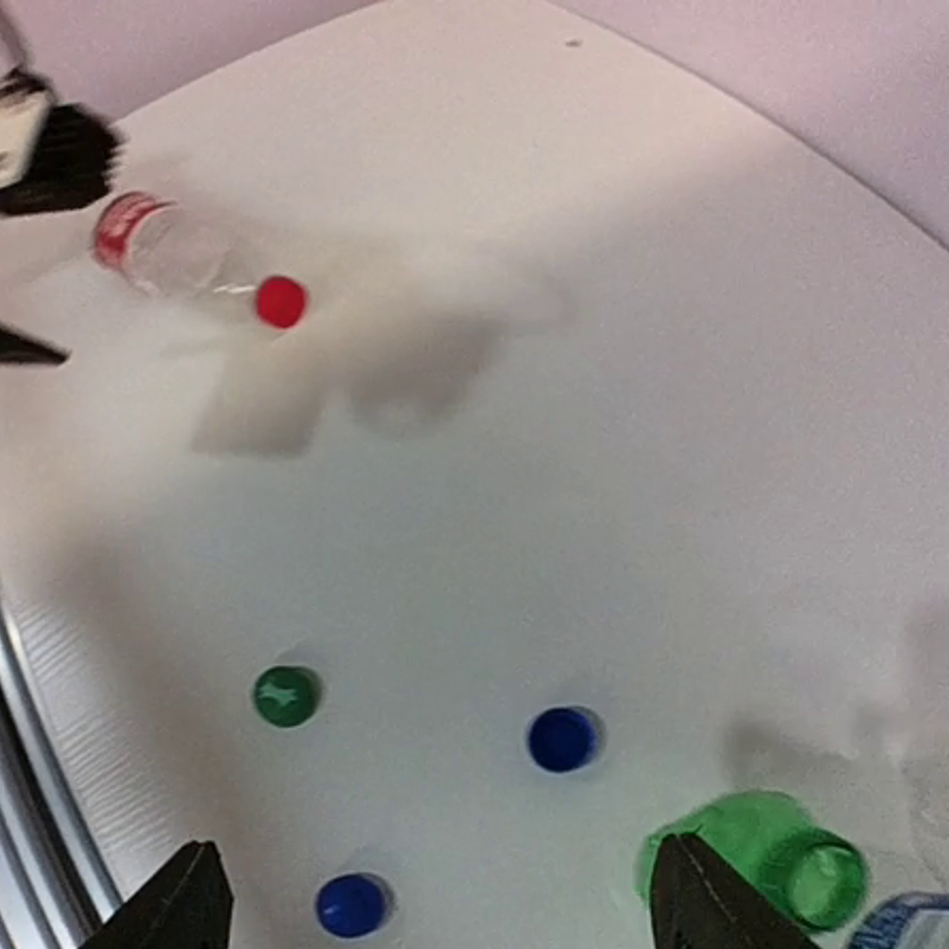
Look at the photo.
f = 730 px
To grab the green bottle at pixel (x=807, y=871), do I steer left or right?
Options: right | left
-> right
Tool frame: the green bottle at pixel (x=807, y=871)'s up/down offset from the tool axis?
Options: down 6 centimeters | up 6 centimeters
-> down 6 centimeters
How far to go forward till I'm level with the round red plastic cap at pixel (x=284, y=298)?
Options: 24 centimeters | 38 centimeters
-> 38 centimeters
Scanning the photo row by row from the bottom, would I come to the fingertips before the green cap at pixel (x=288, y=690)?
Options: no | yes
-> yes
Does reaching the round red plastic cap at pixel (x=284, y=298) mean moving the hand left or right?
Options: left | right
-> left
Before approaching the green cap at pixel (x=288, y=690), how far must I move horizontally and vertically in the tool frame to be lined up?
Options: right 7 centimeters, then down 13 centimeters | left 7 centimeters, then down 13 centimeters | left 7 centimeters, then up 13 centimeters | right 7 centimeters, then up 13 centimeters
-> left 7 centimeters, then down 13 centimeters
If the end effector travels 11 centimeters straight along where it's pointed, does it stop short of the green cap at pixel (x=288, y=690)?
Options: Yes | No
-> Yes
